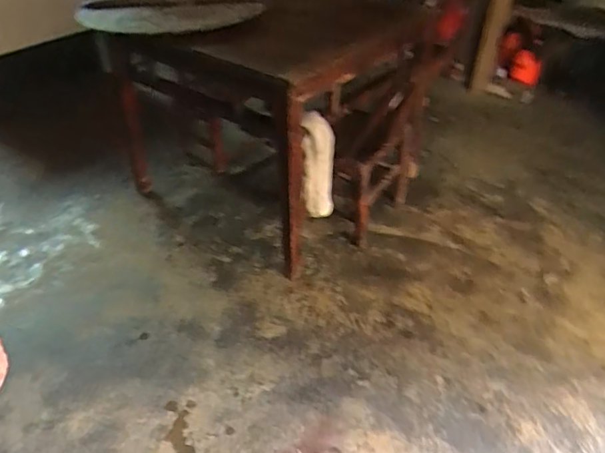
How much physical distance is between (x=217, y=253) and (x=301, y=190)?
0.42 m

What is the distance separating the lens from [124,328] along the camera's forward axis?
54.03 inches

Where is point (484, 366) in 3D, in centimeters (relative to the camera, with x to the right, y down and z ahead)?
(48.8, 37.5, 130.2)

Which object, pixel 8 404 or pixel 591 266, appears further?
pixel 591 266

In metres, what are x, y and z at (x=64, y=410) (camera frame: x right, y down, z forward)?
(-0.584, 0.450, 1.193)

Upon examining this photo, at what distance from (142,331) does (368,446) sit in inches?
26.63

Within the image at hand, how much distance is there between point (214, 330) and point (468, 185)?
1271 mm

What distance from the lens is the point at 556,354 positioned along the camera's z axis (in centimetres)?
131.9

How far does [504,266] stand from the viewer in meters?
1.57

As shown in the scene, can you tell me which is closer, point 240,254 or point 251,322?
point 251,322

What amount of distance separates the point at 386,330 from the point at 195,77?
2.850ft

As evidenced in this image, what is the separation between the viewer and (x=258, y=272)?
5.098 ft

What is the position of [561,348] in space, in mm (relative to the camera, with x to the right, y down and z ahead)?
(709, 333, 1333)

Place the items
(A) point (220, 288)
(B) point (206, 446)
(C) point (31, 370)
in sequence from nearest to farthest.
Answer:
(B) point (206, 446)
(C) point (31, 370)
(A) point (220, 288)

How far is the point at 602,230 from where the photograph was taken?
172.6 centimetres

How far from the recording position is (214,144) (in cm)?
199.3

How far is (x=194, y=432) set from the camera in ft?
3.75

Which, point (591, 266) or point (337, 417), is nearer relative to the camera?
point (337, 417)

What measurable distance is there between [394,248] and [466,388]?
1.664ft

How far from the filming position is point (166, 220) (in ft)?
5.47

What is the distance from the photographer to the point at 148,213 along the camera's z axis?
168.5cm

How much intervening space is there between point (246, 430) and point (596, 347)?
95.3 centimetres

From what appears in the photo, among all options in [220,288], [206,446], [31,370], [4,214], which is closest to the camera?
[206,446]
